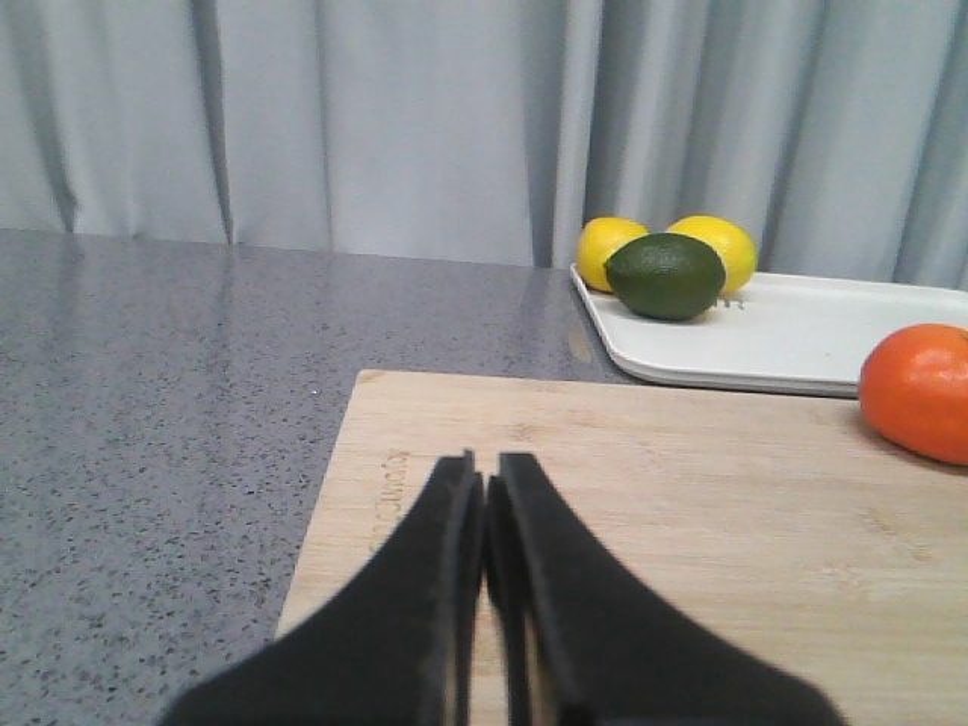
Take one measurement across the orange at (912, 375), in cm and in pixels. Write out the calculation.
Actual size ≈ 6.0 cm
Endpoints: (912, 325), (912, 449)
Size in the image = 449 − 325 = 124 px
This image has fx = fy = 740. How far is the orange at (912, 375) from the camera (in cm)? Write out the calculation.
Distance from the camera = focal length × actual size / size in the image = 740 × 6.0 / 124 = 35.8 cm
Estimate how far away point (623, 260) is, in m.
0.55
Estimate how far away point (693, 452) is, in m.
0.33
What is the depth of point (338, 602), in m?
0.07
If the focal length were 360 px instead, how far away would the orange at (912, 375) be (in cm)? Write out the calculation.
Distance from the camera = focal length × actual size / size in the image = 360 × 6.0 / 124 = 17.4 cm
